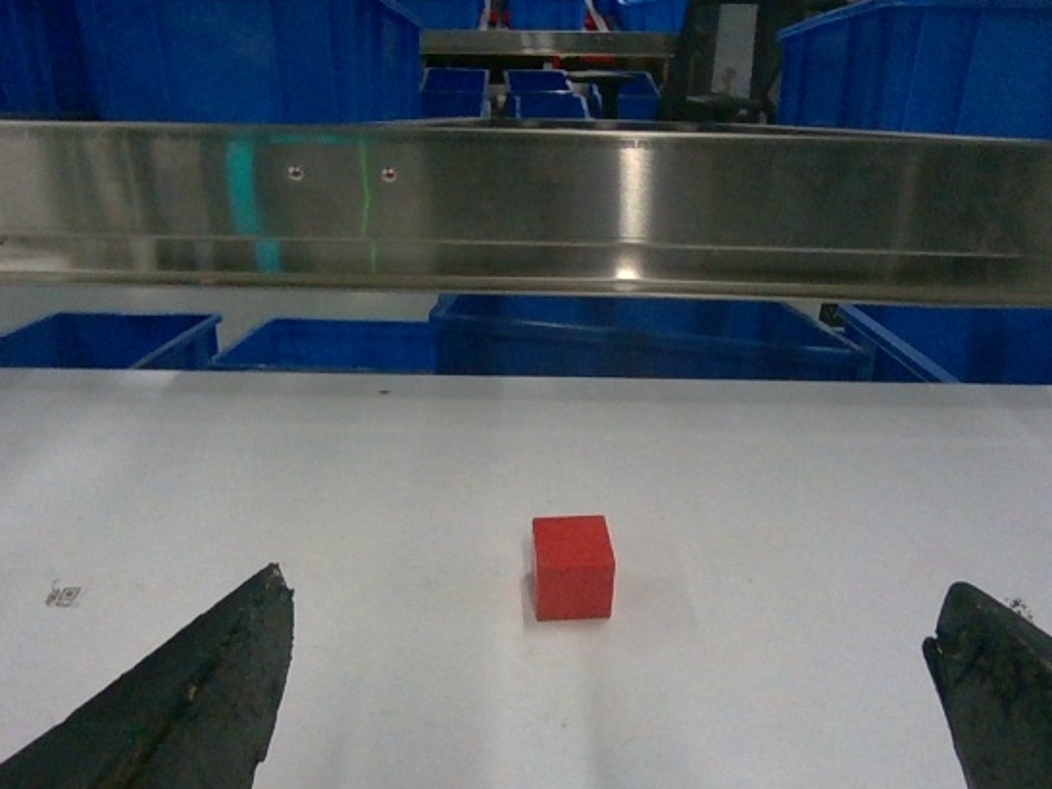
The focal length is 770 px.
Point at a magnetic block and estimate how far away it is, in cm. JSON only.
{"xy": [570, 566], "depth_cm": 34.9}
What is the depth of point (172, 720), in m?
0.073
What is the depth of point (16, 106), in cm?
89.9
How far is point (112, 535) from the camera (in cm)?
41.3
